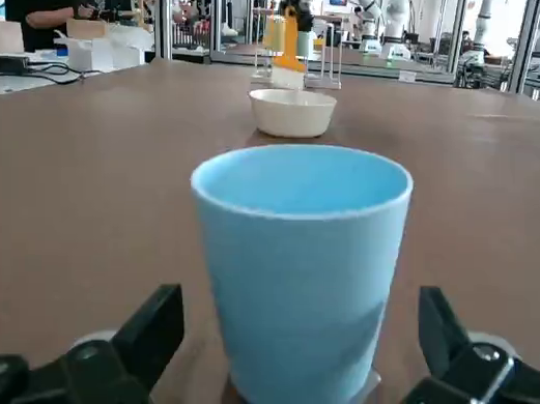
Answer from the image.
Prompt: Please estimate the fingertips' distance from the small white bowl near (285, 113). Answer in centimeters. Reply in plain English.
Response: The small white bowl near (285, 113) is 36.4 cm away.

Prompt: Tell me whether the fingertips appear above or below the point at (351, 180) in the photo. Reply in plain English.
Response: In the photo, the fingertips are below the point at (351, 180).

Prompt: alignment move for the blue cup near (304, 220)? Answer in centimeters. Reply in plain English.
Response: 0.3 cm to the right and 4.1 cm up to line up with the blue cup near (304, 220).

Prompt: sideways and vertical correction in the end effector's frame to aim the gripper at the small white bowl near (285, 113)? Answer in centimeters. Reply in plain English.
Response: To line the gripper up with the small white bowl near (285, 113) in its own frame, it should move 4.7 cm to the left and 6.5 cm up.

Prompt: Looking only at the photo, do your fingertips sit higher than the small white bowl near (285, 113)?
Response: No.

